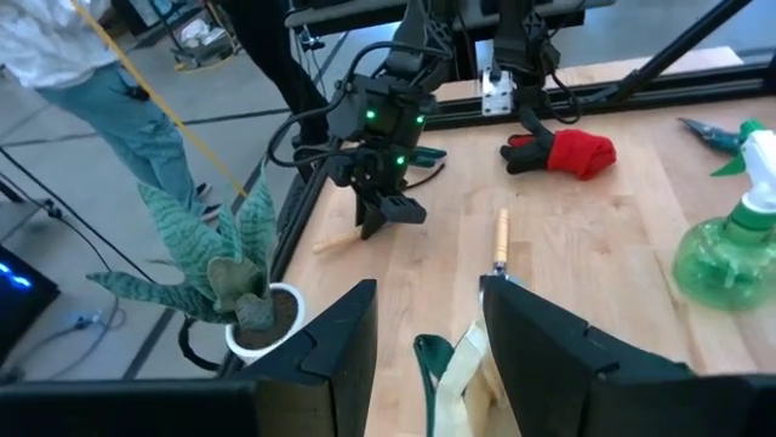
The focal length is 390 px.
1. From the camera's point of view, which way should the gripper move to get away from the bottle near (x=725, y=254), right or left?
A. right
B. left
B
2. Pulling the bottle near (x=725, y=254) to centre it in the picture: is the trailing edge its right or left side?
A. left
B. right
B
